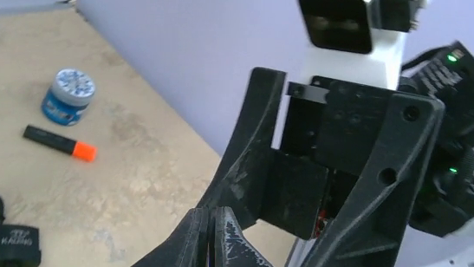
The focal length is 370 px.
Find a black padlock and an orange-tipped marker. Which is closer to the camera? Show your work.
Black padlock: pixel (7, 234), depth ≈ 42.7 cm
Orange-tipped marker: pixel (60, 141), depth ≈ 56.5 cm
Depths: 42.7 < 56.5
Closer: black padlock
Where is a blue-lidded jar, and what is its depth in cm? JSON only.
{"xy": [69, 96], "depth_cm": 56.2}
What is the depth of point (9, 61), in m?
0.615
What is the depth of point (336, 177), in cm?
21.9
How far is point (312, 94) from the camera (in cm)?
22.3
